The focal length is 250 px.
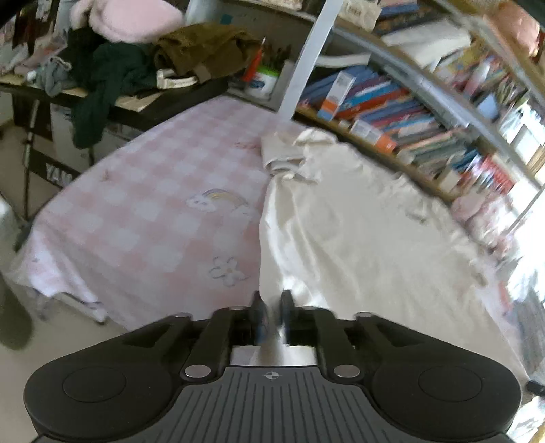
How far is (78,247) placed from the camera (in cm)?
20.7

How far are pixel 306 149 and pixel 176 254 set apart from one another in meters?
0.367

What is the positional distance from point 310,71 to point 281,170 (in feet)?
1.162

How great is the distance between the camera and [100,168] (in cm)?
28.3

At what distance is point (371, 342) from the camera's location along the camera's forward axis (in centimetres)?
7.0

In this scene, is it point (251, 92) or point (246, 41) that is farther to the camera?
point (251, 92)

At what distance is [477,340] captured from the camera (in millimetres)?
307

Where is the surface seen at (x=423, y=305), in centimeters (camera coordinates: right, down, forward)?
(22.7, 11.0, 32.1)

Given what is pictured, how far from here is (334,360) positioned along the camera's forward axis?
6.2cm

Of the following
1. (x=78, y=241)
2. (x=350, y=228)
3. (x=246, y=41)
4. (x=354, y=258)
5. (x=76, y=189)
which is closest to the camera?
(x=78, y=241)

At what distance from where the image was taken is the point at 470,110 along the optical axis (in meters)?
0.495

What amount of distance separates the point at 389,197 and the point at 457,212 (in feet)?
1.169

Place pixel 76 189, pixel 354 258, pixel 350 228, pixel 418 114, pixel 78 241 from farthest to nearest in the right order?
pixel 418 114
pixel 350 228
pixel 354 258
pixel 76 189
pixel 78 241

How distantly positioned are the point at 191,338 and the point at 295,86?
2.182 feet

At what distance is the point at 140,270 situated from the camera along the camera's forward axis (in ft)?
0.729

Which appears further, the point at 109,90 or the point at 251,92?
the point at 251,92

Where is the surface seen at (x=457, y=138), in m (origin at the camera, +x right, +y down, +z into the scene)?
(0.606, -0.309, 0.623)

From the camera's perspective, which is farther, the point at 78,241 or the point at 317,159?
the point at 317,159

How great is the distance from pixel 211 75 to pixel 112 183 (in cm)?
39.2

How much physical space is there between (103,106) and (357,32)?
644 mm

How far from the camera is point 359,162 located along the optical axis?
580 millimetres

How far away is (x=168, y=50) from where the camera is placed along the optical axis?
40.3cm

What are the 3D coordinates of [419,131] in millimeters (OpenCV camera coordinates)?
(458, -318, 649)
